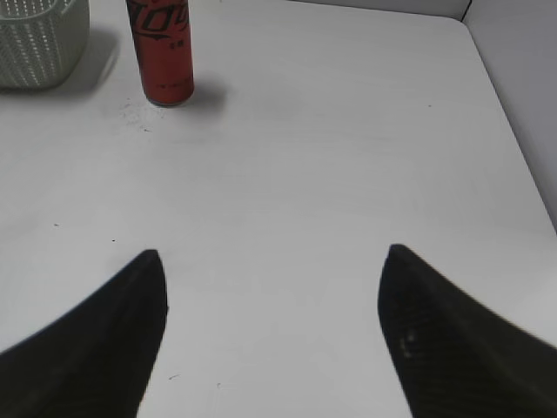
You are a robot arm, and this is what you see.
### What depth would a depth sensor at the camera report for the surface at column 492, row 320?
about 82 mm

### Which is at less depth: the surface at column 114, row 303 or the surface at column 211, row 195?
the surface at column 114, row 303

### Pick the farther one: the surface at column 365, row 108 or the surface at column 231, row 266.
the surface at column 365, row 108

### Does the camera see the surface at column 58, row 344 from a shorter distance than the surface at column 50, row 79? Answer yes or no.
yes

### How far from the surface at column 211, row 195 is the surface at column 58, row 344?
about 323 mm

